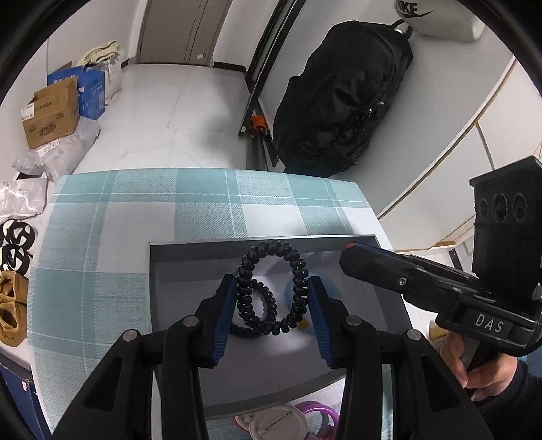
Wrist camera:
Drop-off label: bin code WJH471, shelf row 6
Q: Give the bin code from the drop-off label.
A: WJH471
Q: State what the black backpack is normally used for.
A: It is normally used for carrying belongings on a person's back.
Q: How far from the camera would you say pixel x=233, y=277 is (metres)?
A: About 0.112 metres from the camera.
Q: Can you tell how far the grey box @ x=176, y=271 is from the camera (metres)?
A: It's 0.134 metres away.
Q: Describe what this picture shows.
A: A black gripper holds a string of black beads over a grey bin on a striped cloth, with a black backpack and some boxes in the background.
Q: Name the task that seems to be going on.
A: Moving beaded jewellery into or out of a bin
